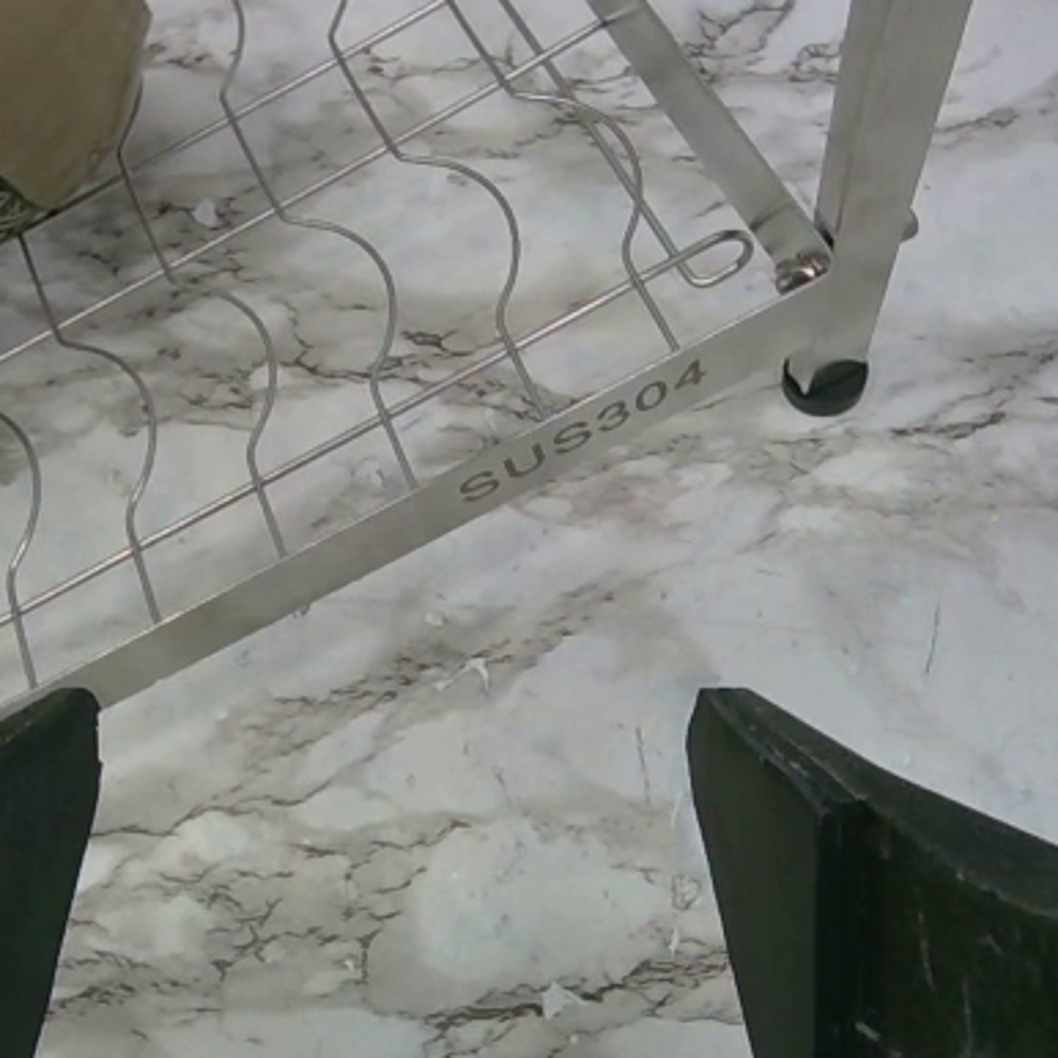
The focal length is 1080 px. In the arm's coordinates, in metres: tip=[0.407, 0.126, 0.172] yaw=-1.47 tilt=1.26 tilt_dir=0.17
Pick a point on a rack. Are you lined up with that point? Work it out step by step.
Rack: at (338, 316)
Where the gripper would land if lowered straight down: (541, 845)
Error right in the image: about -0.058 m
Error up in the image: about 0.172 m
Image right, in the arm's axes = (cos(yaw), sin(yaw)) = (cos(-1.47), sin(-1.47)) = (0.101, -0.995)
Image up, in the arm's axes = (-sin(yaw), cos(yaw)) = (0.995, 0.101)
Move = error right * image right + error up * image up = -0.058 * (0.101, -0.995) + 0.172 * (0.995, 0.101) = (0.165, 0.075) m
Goal = tip + move = (0.407, 0.126) + (0.165, 0.075) = (0.572, 0.201) m
Length of the move = sqrt(0.165^2 + 0.075^2) = 0.181 m
Lined up (within 0.02 m)? 0.181 >= 0.02, so no
